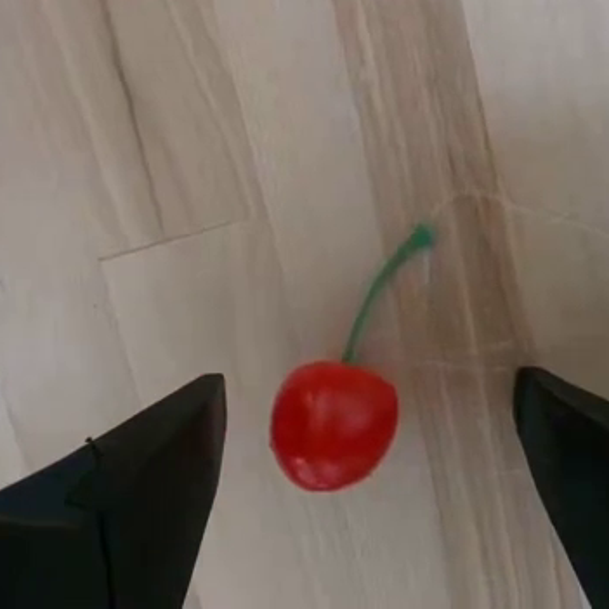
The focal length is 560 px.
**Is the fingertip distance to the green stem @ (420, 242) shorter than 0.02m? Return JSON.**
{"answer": false}

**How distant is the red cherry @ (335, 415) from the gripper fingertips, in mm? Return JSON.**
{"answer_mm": 12}

